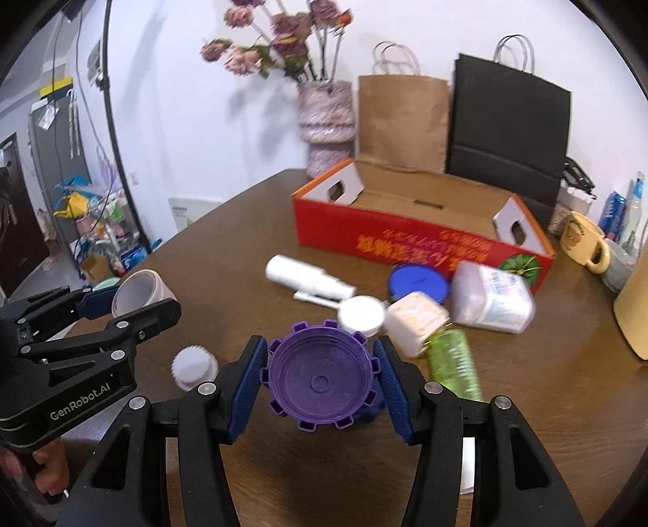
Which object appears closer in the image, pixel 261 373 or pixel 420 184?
pixel 261 373

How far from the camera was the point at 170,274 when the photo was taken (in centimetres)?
30.1

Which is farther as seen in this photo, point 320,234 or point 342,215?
point 320,234

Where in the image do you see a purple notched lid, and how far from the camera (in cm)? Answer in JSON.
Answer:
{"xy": [319, 377], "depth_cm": 10.4}

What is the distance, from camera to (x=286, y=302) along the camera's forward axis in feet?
0.832

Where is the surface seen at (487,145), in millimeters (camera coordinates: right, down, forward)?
(315, -244, 344)

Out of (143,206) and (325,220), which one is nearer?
(325,220)

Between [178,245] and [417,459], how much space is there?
0.420m

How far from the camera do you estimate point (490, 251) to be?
218 mm

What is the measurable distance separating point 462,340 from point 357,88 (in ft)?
1.909

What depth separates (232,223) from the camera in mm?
405

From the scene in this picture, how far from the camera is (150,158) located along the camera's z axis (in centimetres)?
93.7

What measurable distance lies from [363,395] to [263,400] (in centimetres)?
11.0

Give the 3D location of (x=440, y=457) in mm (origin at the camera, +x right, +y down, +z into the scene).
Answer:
(29, 44, 43)

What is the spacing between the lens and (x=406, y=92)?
1.293 ft

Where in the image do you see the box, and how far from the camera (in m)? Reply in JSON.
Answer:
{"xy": [420, 239], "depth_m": 0.251}

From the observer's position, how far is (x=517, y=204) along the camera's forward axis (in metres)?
0.309

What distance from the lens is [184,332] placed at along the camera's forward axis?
0.224 meters

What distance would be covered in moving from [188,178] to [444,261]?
1039 mm
